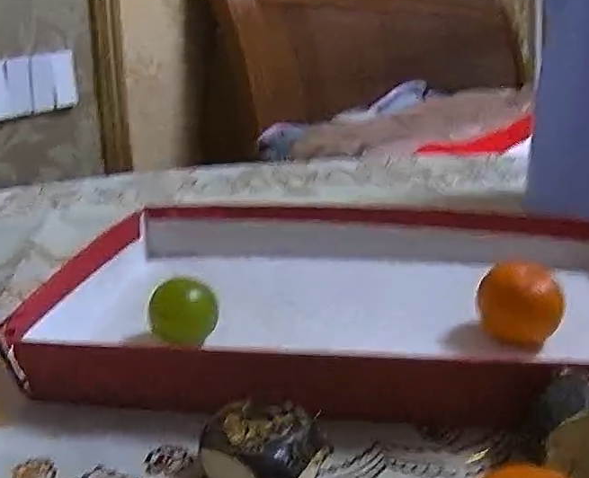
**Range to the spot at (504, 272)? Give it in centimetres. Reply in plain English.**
It's 31.1 centimeters away.

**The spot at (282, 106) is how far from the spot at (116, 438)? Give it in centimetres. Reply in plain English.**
It comes to 116.0 centimeters.

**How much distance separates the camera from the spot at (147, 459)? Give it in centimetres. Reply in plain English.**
23.7 centimeters or so.

